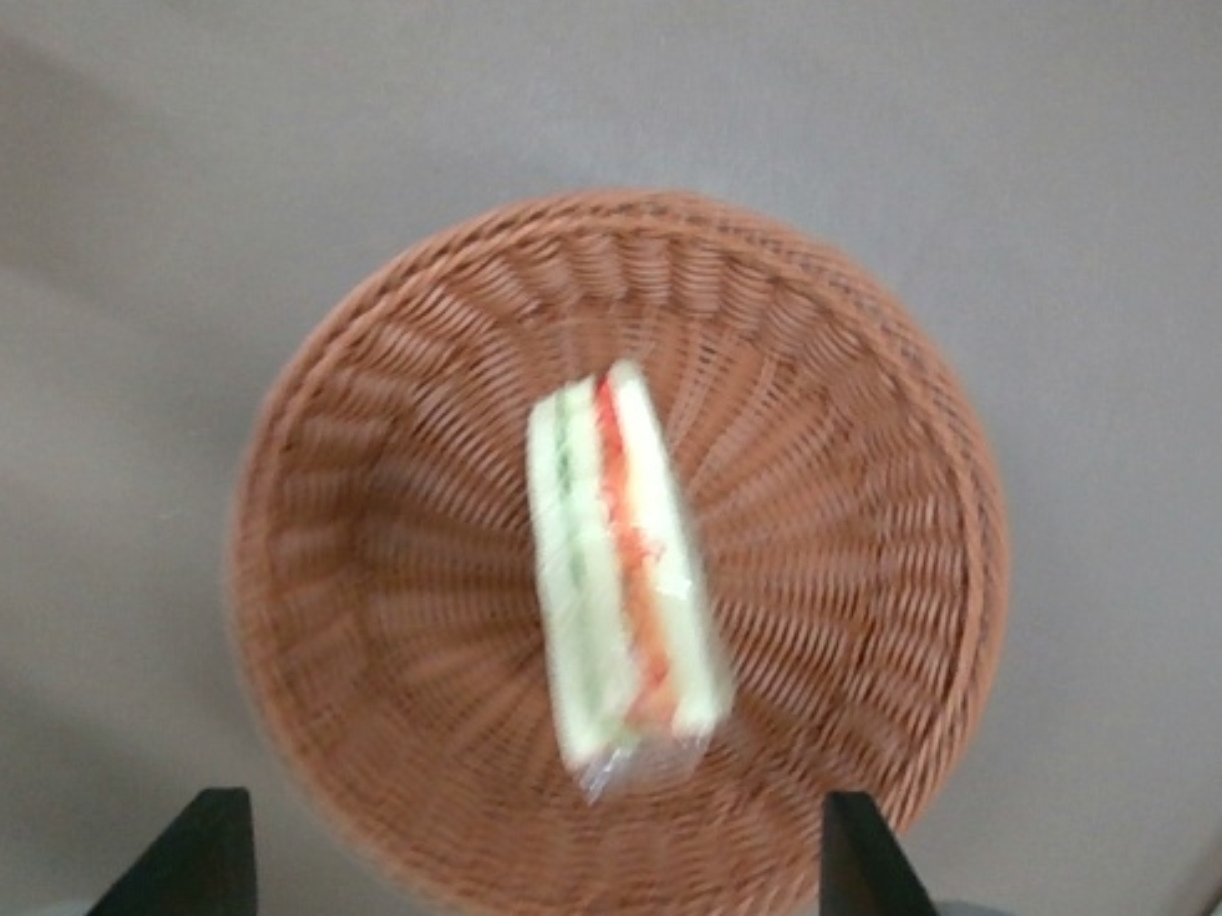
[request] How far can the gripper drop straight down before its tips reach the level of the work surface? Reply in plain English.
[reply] The fingertips are 253 mm off the work surface.
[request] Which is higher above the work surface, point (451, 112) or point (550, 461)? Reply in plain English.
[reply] Of point (451, 112) and point (550, 461), point (550, 461) is higher.
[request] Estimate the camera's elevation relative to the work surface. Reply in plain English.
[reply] The camera is 407 mm above the work surface.
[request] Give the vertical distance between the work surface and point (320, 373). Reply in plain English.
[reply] Measured up from the work surface, point (320, 373) is at 53 mm.
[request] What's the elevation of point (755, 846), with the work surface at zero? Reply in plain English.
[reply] Point (755, 846) is 37 mm above the work surface.
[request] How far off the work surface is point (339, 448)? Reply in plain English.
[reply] Relative to the work surface, the height of point (339, 448) is 28 mm.
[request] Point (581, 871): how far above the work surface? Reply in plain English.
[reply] Relative to the work surface, the height of point (581, 871) is 35 mm.
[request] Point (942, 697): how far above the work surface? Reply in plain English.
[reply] Relative to the work surface, the height of point (942, 697) is 51 mm.
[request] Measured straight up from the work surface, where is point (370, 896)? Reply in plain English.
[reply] Point (370, 896) is 0 mm above the work surface.
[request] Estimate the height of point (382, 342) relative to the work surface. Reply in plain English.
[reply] Point (382, 342) is 42 mm above the work surface.
